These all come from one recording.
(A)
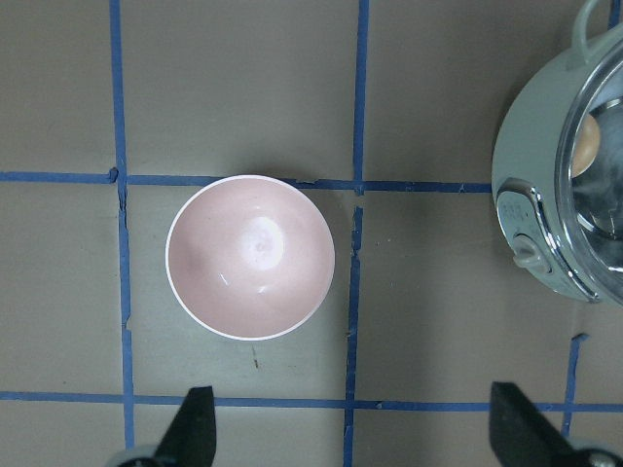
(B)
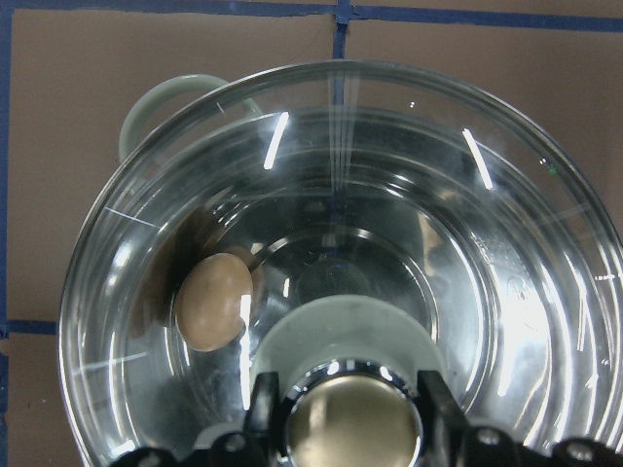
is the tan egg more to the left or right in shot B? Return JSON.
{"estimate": "left"}
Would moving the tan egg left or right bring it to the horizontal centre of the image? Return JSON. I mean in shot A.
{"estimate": "left"}
